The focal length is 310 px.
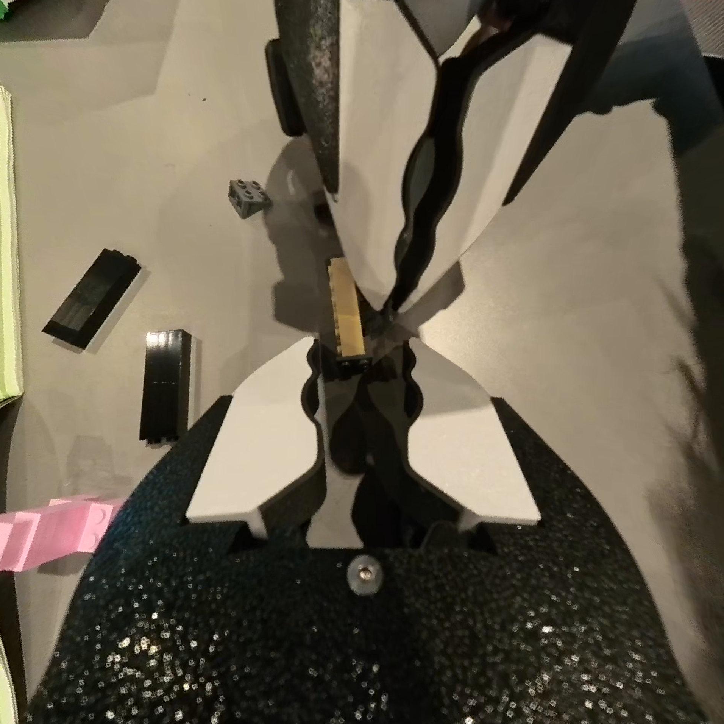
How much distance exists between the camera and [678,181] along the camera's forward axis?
0.18 meters

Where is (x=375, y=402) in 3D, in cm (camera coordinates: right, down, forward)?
(0.6, 1.9, 14.1)

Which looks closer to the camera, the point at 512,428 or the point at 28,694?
the point at 512,428

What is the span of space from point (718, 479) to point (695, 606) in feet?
0.17

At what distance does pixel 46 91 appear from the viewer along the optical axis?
0.19 meters

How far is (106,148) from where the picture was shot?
18.0cm

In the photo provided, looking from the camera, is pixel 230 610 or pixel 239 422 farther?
pixel 239 422

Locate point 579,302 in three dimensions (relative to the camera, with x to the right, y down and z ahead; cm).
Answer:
(11.1, -3.0, 15.7)

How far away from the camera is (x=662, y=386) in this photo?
5.70 inches

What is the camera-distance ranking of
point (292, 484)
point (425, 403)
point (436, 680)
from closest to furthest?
point (436, 680)
point (292, 484)
point (425, 403)

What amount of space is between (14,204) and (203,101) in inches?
4.78

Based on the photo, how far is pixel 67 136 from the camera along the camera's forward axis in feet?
0.60

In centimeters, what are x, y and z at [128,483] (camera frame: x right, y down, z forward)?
(-10.0, 5.2, 13.0)

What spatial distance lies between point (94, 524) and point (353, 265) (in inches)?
5.43

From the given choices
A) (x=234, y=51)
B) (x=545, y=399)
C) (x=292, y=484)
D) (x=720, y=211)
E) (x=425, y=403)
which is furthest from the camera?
(x=234, y=51)

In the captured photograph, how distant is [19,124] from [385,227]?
249 mm

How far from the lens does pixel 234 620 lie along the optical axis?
0.04m

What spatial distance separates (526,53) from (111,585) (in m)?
0.15

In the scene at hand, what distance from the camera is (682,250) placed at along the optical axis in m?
0.17

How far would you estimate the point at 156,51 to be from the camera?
203mm

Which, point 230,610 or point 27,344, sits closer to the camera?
point 230,610

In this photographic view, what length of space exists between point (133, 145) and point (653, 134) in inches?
12.38

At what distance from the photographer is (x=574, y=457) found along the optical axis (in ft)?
0.44
